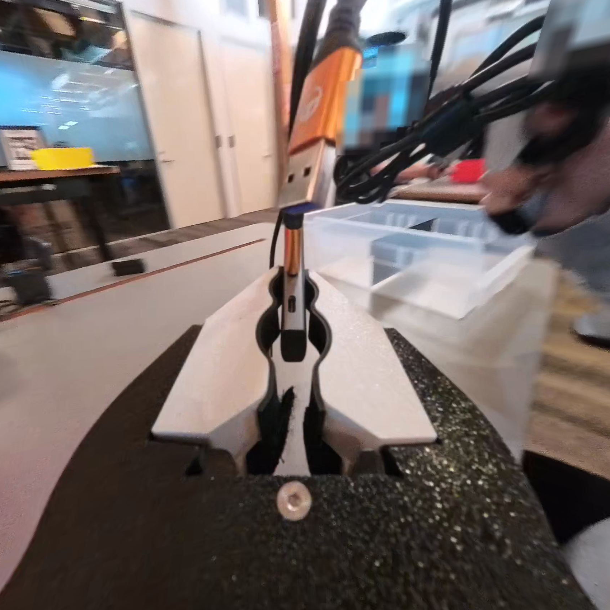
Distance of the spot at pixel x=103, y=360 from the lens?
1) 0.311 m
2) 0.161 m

1)

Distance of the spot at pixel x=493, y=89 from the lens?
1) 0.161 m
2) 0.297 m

1)

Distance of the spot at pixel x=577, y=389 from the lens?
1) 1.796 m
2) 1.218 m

2)

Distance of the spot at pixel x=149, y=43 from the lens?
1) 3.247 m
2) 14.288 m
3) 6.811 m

1)

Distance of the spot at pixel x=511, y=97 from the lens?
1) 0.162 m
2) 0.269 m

1)

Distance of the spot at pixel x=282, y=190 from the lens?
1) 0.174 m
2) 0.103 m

2)

